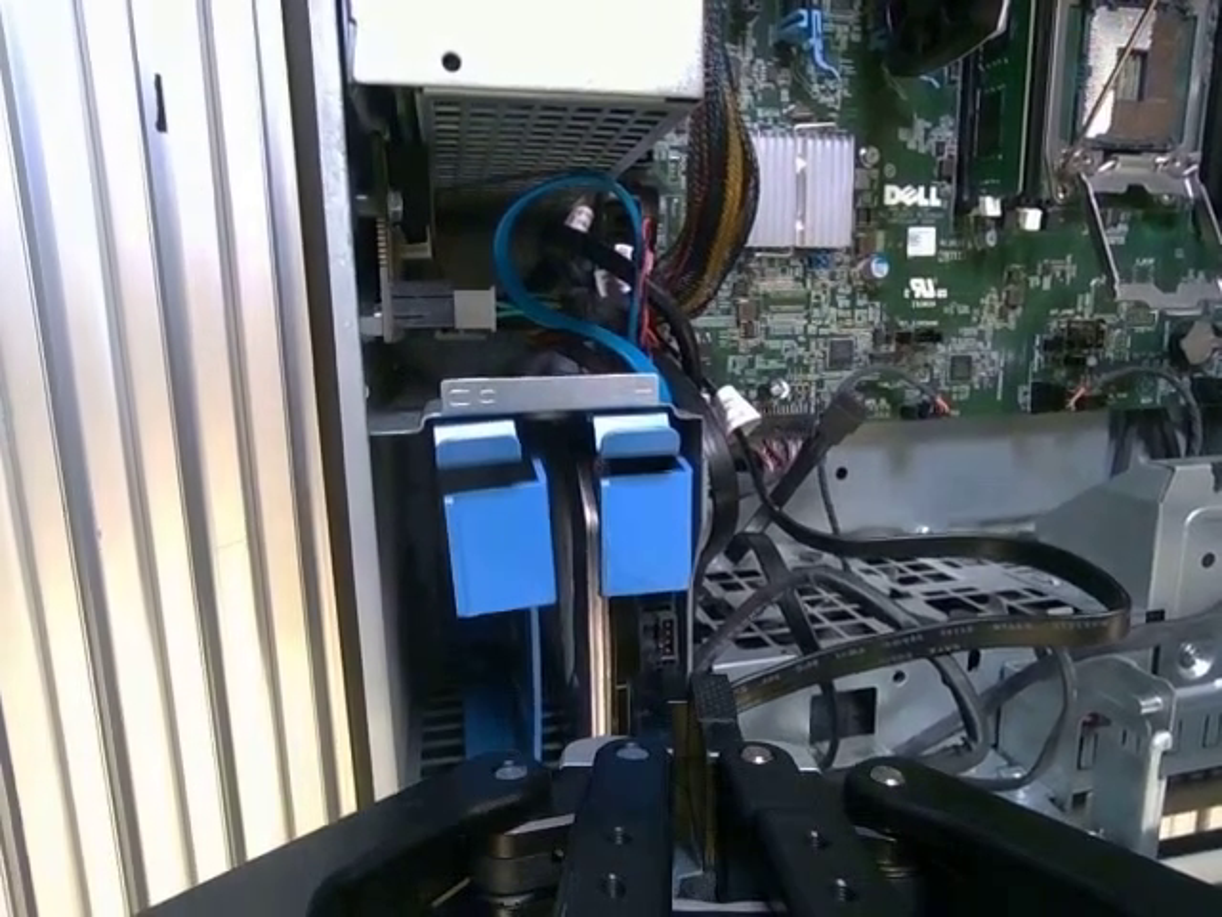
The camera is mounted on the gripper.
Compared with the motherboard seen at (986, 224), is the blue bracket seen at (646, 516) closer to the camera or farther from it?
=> closer
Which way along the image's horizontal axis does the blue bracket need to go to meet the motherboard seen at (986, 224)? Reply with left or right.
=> right
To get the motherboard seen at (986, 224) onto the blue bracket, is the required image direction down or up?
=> down
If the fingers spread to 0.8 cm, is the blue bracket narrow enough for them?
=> no
